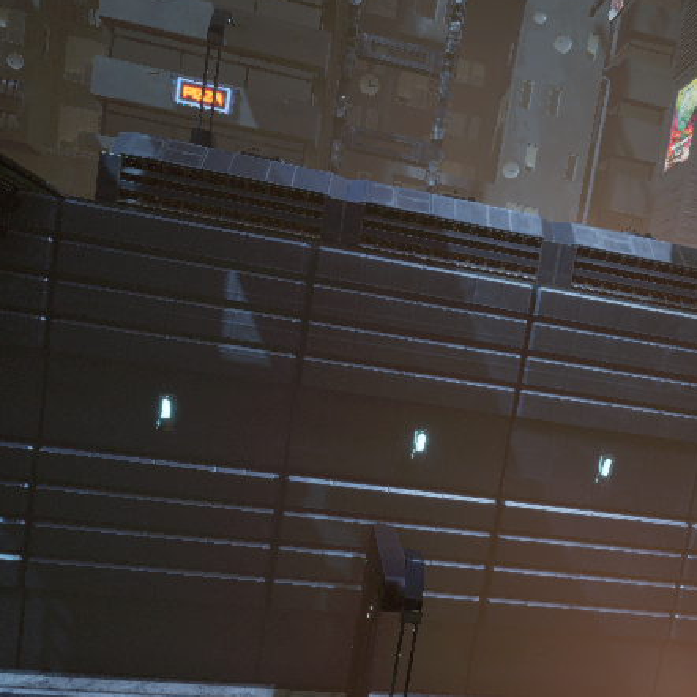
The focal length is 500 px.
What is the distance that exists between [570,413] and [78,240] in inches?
527

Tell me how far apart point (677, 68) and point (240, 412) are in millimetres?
30448

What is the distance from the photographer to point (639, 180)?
2798 centimetres

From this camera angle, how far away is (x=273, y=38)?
76.0ft

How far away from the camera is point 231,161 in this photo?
46.6 feet

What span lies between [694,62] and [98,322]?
31.0 m

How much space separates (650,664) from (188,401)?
1560 cm

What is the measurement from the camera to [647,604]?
13301 millimetres

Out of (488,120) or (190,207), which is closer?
(190,207)

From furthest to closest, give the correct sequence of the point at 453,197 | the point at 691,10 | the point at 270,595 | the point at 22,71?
the point at 691,10
the point at 22,71
the point at 453,197
the point at 270,595

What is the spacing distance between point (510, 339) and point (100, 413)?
10752mm

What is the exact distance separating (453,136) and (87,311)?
80.4 ft

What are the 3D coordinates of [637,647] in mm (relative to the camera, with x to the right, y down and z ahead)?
(8780, 9068, 13478)

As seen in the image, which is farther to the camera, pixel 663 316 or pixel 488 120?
pixel 488 120

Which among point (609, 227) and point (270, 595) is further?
point (609, 227)

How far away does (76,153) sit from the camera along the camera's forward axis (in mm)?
25888

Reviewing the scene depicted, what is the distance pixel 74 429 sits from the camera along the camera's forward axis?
1334 cm

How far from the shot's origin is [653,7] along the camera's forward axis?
28.2 m

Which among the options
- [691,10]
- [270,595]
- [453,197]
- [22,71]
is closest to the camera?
[270,595]

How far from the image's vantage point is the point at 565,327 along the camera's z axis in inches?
532

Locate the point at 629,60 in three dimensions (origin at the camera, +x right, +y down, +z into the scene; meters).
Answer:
(15.51, -15.55, 28.10)

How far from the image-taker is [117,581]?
42.8 feet

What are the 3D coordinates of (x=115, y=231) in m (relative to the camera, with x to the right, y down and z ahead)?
(-5.47, -2.70, 13.26)
